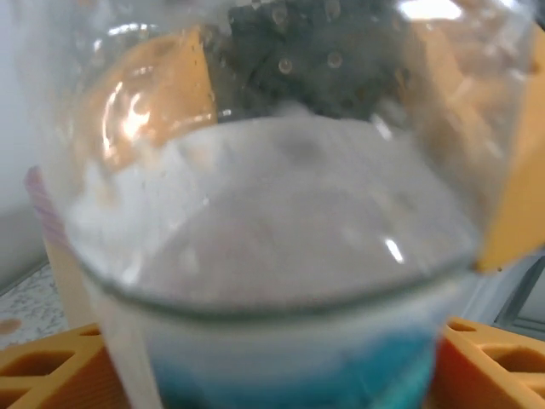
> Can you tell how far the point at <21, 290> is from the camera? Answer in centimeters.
66
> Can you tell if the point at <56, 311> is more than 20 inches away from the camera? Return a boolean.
true
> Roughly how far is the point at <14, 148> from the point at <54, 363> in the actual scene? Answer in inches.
31
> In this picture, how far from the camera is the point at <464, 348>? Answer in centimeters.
7
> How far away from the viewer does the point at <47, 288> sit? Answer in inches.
27
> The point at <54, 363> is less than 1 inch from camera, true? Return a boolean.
false
